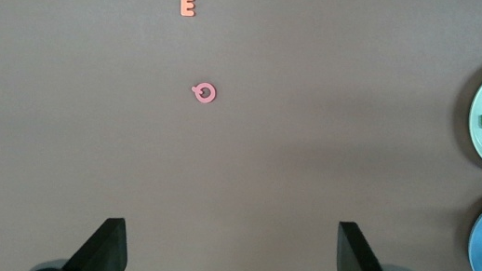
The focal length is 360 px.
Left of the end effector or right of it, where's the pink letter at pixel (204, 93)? The answer is left.
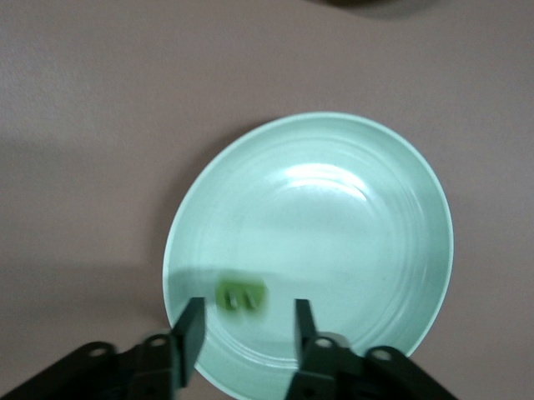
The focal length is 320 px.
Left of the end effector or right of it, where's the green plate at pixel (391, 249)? The answer is right.
